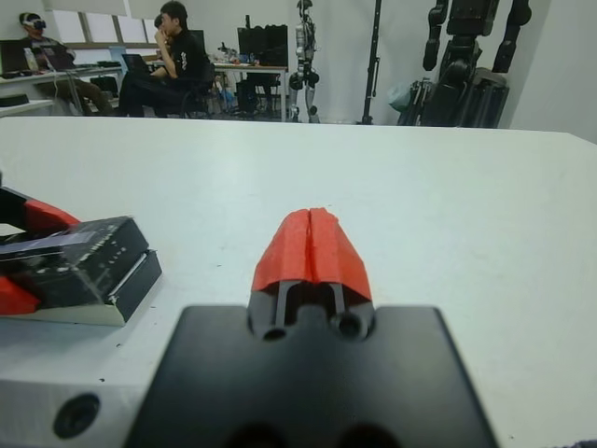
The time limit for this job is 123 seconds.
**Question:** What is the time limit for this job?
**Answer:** 123 seconds

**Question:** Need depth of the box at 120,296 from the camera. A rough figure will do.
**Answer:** 16cm

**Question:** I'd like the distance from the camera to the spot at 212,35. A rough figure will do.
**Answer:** 275cm

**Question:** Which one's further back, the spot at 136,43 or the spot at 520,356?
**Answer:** the spot at 136,43

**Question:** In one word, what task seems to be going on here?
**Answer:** Manipulation

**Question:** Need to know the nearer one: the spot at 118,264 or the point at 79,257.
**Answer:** the point at 79,257

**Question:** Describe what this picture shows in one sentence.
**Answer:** A gripper with red fingertips is over a white table, with dark box-like objects and another red-tipped gripper at the left, and people and robots in the room behind.

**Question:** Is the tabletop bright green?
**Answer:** No, it's white.

